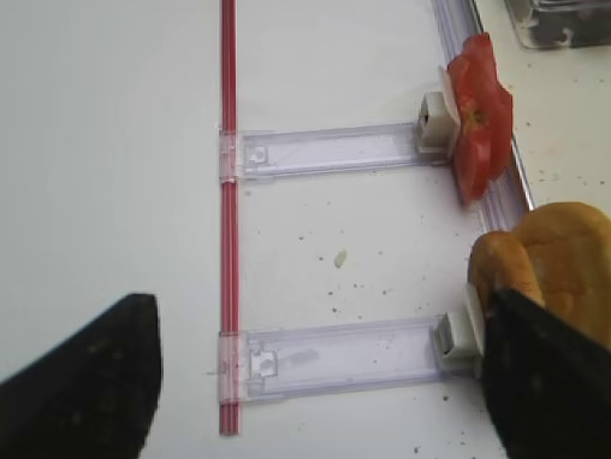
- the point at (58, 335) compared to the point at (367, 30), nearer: the point at (58, 335)
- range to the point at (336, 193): 0.384 m
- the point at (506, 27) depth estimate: 0.436 m
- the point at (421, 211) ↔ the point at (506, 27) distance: 0.172 m
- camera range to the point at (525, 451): 0.102 m
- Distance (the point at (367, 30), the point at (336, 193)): 0.143 m
